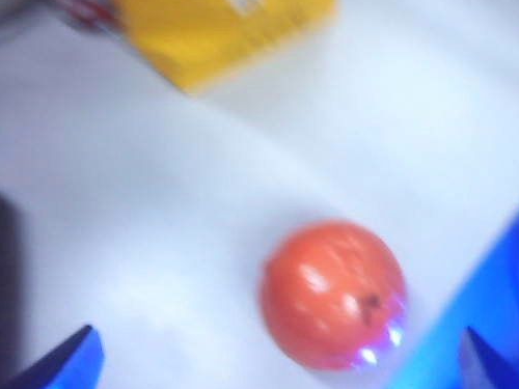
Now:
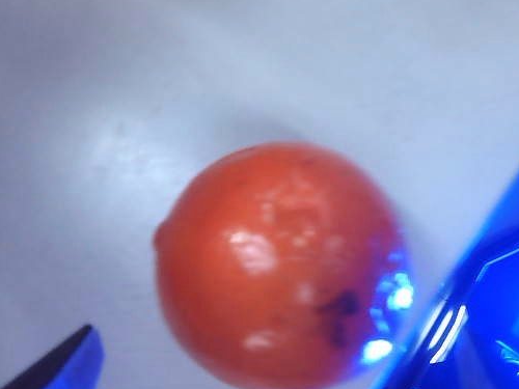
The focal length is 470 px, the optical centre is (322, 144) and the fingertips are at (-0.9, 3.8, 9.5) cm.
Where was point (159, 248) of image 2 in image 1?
[269, 268]
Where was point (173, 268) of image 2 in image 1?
[277, 281]
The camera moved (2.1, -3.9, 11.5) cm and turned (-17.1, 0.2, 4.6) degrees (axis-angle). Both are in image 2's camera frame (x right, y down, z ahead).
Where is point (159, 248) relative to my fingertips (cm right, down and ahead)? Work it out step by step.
Match in image 1: (269, 268)
Lens distortion: small
Without the rotation = (269, 268) rotated by (17.1, -0.2, -4.6) degrees = (273, 129)
Disparity in y = 129 − 248 = -119 px
Pixels from centre = 129 − 144 = -15 px
Depth = (focal length × move down − pixels from centre × move ahead) / disparity = (470 × (-3.9) − (-15) × 11.5) / (-119) = (-1833 − (-172.5)) / (-119) = -1660.5 / (-119) = 14.0 cm
Right of the camera = (x − centre x) × depth / focal length = (159 − 322) × 14.0 / 470 = -4.9 cm
Down from the camera = (y − centre y) × depth / focal length = (248 − 144) × 14.0 / 470 = 3.1 cm
Offset = (right, down, depth) − fingertips = (-4.9, 3.1, 14.0) − (-0.9, 3.8, 9.5) = (-4.0, -0.7, 4.5) cm
Would closing now pinch that exact spot? no
